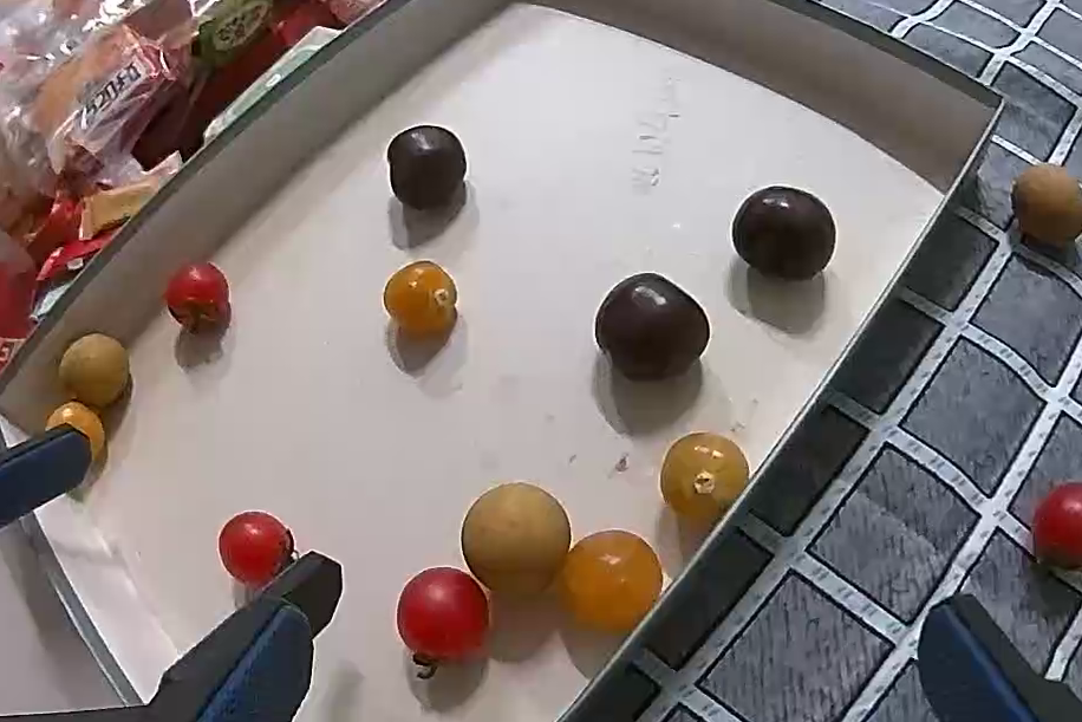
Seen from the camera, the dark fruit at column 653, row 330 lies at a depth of 18.1 cm.
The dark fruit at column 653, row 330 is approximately 2.7 cm in width.
